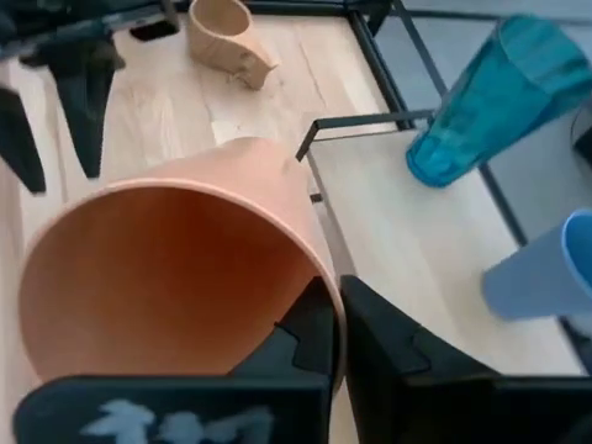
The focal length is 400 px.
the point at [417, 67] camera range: 7.0 feet.
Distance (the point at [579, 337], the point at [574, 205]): 2.4 feet.
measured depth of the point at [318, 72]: 2.1 feet.
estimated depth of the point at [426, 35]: 7.4 feet.
